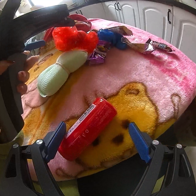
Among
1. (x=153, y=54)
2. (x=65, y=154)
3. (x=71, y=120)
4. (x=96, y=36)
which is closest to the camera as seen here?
(x=65, y=154)

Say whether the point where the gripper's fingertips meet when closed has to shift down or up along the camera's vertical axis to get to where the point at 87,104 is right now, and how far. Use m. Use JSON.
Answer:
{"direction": "up", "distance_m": 0.027}

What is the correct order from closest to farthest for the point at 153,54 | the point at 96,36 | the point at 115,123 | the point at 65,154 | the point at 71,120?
1. the point at 65,154
2. the point at 115,123
3. the point at 71,120
4. the point at 153,54
5. the point at 96,36

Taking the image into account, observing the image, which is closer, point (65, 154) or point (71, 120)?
point (65, 154)

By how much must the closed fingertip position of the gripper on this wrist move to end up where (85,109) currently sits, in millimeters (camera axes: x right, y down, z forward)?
(-21, -20, 19)

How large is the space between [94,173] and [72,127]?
0.249 feet

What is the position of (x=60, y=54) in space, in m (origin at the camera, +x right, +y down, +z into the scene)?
(-0.133, -0.154, 0.281)

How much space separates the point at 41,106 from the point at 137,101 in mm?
193

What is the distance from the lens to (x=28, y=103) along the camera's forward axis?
0.660 feet

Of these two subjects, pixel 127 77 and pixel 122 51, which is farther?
pixel 122 51

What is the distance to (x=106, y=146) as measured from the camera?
11.1cm

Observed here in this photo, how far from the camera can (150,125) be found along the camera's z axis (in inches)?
4.26

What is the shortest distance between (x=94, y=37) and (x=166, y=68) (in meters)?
0.18

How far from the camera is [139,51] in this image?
0.18 meters

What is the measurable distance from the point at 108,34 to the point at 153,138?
0.755ft

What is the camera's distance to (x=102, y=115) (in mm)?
109

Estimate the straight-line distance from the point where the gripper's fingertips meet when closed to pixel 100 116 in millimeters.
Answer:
25

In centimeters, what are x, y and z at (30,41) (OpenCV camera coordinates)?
(-39.5, -33.6, 35.7)

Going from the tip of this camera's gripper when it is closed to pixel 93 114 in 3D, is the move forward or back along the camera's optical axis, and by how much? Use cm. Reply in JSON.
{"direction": "back", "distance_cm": 1.9}

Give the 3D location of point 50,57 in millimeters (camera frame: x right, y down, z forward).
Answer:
(-178, -151, 293)

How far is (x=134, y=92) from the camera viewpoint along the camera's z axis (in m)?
0.14

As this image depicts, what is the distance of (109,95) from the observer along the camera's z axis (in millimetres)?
149

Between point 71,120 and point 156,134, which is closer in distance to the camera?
point 156,134

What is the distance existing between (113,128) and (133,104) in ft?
0.15

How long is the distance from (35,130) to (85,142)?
0.13 meters

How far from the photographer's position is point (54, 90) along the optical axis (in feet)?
0.54

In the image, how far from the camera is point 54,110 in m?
0.16
